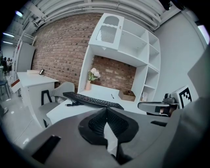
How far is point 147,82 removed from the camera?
0.732 metres

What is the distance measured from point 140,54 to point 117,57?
396 mm

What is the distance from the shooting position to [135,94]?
0.620 meters

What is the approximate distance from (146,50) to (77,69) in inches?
42.31

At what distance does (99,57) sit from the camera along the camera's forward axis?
29.27 inches

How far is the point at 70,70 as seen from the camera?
2.452 ft

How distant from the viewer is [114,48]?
425mm

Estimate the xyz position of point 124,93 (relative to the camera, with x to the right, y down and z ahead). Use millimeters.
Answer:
(277, 149, 690)

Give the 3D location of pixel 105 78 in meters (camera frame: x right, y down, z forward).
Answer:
(0.000, -0.079, 0.797)

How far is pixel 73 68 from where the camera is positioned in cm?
74.9

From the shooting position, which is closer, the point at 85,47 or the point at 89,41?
the point at 89,41

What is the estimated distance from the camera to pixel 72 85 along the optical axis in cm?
68.9

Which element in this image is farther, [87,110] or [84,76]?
[84,76]

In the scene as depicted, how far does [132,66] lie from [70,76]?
1108 mm

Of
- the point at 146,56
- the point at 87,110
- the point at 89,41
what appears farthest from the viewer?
the point at 146,56

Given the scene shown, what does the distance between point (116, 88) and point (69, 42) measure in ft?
4.050

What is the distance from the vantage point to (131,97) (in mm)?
595

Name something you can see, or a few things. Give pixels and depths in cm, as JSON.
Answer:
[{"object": "keyboard", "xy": [93, 99], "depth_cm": 36.3}]
